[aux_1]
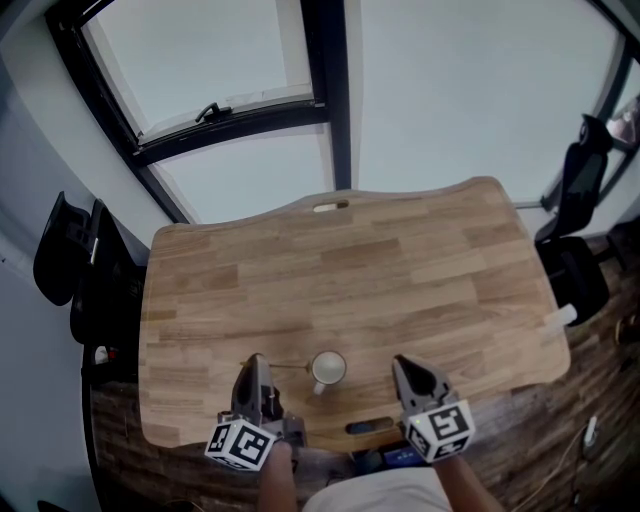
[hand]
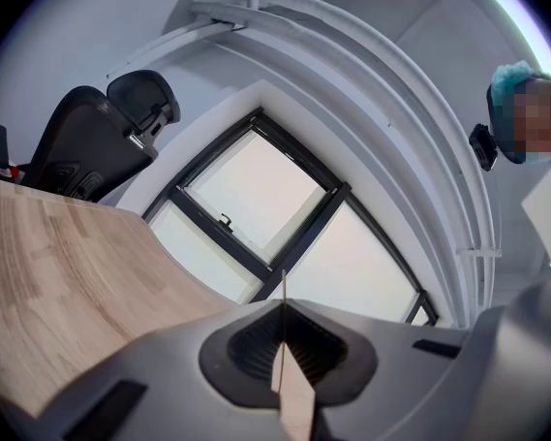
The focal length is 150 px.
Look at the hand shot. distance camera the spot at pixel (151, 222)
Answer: 802 mm
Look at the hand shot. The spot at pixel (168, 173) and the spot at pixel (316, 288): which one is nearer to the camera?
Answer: the spot at pixel (168, 173)
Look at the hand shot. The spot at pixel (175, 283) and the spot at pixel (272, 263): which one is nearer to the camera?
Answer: the spot at pixel (175, 283)
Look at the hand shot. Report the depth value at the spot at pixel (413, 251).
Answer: 943 mm
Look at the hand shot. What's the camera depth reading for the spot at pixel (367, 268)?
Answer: 1095 mm
